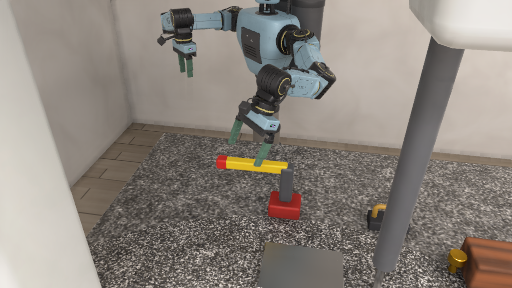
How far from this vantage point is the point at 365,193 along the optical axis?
128.4 cm

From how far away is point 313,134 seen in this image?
319.2cm

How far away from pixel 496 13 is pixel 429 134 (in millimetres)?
354

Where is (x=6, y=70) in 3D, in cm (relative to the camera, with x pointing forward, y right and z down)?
(45.0, -30.3, -8.9)

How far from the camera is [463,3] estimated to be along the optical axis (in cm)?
34.8

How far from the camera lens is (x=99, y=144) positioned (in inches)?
115.34

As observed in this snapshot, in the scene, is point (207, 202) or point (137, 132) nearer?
point (207, 202)

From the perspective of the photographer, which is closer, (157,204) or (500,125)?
(157,204)

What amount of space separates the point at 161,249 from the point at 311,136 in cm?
230.4

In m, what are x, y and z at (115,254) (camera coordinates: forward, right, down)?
(1.040, -0.394, 0.310)

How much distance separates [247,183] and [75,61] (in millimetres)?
1845

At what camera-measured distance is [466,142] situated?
299.7cm

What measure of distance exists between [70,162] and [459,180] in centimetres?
238.2

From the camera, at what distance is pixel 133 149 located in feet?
10.016

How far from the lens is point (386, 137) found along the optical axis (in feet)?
10.146

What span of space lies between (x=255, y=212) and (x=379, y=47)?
200.5cm

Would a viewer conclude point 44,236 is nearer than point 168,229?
Yes

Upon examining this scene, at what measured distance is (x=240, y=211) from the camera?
3.929ft

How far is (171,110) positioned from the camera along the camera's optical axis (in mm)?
3304

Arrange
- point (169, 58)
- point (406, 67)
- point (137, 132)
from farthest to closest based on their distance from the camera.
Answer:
1. point (137, 132)
2. point (169, 58)
3. point (406, 67)

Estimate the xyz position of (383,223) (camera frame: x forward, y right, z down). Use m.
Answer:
(0.820, 0.282, 0.176)

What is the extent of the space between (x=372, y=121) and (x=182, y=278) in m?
2.421

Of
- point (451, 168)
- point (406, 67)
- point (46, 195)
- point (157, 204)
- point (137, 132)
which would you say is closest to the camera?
point (46, 195)
